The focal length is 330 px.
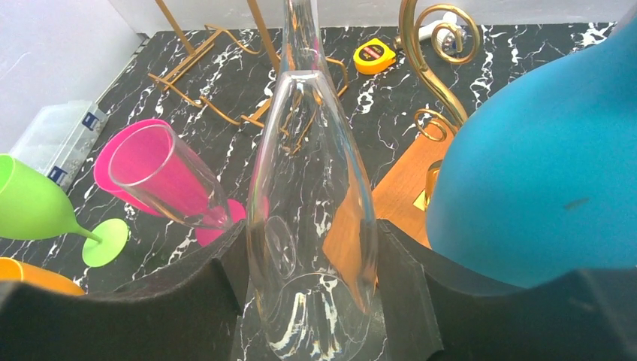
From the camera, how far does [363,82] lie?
0.51m

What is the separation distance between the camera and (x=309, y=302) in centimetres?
12.6

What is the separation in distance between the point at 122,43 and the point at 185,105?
0.38m

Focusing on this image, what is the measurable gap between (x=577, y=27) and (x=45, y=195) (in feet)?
2.38

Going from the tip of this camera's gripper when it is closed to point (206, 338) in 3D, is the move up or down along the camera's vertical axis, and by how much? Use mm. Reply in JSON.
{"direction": "down", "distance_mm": 20}

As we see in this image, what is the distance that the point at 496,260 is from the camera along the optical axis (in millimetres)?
123

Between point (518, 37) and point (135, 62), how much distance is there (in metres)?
0.75

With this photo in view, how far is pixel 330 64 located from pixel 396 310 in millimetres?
509

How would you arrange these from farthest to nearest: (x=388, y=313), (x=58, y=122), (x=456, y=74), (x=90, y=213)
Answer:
(x=58, y=122) → (x=90, y=213) → (x=456, y=74) → (x=388, y=313)

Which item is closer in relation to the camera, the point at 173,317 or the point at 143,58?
the point at 173,317

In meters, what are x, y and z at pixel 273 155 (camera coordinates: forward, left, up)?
(0.106, 0.015, 0.009)

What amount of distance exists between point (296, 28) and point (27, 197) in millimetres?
405

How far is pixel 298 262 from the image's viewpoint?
119mm

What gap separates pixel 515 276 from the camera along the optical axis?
12.1cm

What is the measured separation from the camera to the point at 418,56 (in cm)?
21.3

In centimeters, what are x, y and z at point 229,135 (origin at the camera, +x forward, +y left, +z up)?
(52.4, 14.4, 7.7)

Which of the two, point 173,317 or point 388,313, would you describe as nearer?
point 173,317

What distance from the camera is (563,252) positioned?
4.16 inches

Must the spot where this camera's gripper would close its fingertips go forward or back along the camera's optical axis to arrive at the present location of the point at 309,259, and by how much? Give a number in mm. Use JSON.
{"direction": "back", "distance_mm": 30}

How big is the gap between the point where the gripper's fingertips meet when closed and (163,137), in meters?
0.16

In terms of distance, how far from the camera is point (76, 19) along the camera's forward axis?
0.70 metres

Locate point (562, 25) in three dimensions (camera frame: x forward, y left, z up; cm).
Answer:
(46.9, -35.4, 23.1)

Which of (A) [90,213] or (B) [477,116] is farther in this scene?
(A) [90,213]

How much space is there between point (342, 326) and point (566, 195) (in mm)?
92

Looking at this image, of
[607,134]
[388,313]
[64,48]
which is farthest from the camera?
[64,48]

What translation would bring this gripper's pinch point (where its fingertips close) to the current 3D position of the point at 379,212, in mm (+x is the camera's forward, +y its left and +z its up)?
(219, -70, -13)

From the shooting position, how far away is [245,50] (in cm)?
63.6
